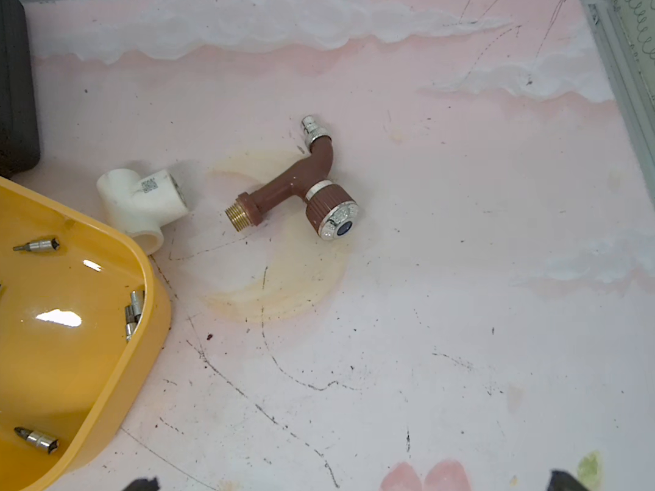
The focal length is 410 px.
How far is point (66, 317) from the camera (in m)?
0.318
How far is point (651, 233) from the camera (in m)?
0.355
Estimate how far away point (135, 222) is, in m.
0.313
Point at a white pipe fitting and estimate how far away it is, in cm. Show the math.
Position in the image: (142, 201)
Endpoints: (107, 172), (169, 222)
Size in pixels = sqrt((169 - 107)**2 + (222 - 172)**2) = 80 px
Real size ~ 6.0 cm
Distance = focal length * real size / size in pixels = 410 * 6.0 / 80 = 30.8 cm
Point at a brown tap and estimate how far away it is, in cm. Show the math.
Position in the image: (333, 212)
Endpoints: (278, 176), (345, 233)
Size in pixels = sqrt((345 - 278)**2 + (233 - 176)**2) = 88 px
Real size ~ 7.2 cm
Distance = focal length * real size / size in pixels = 410 * 7.2 / 88 = 33.5 cm
